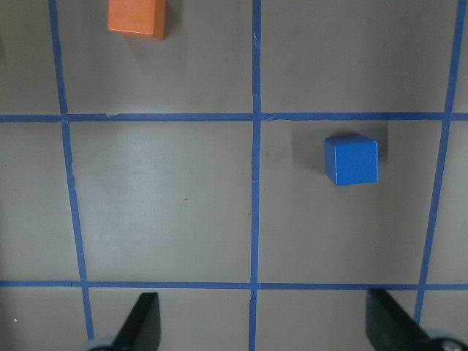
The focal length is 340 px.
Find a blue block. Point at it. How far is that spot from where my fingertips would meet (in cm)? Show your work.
Where the fingertips would meet: at (260, 298), depth: about 16.0 cm
Blue block: at (352, 155), depth: about 38.6 cm
Forward = object depth - fingertip depth = 38.6 - 16.0 = 22.6 cm
Right of the fingertips: about 12.1 cm
Down from the fingertips: about -8.2 cm
Straight-line distance = sqrt(forward^2 + right^2 + down^2) = sqrt(22.6^2 + 12.1^2 + (-8.2)^2) = 26.9 cm
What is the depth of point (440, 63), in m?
0.406
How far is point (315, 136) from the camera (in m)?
0.432
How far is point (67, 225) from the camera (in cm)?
47.1
